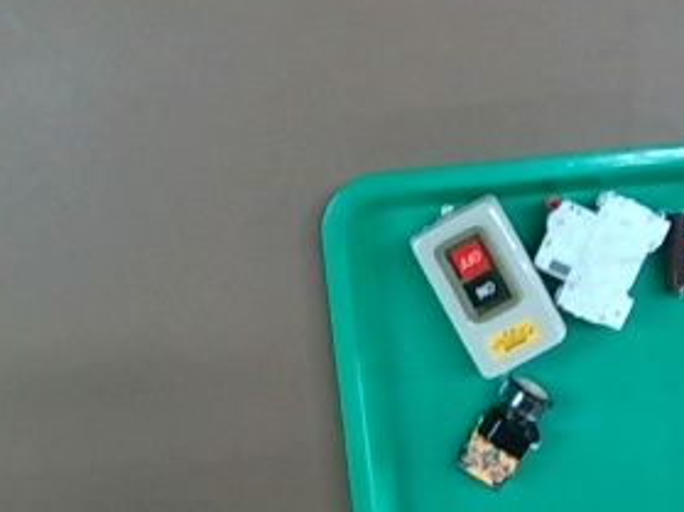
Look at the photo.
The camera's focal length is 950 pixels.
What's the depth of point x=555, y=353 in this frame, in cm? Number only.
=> 60.2
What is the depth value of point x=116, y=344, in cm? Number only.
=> 64.5
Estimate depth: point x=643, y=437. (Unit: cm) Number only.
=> 60.0
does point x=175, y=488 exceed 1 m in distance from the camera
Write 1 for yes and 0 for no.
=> 0
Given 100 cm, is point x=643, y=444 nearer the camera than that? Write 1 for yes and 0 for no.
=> 1
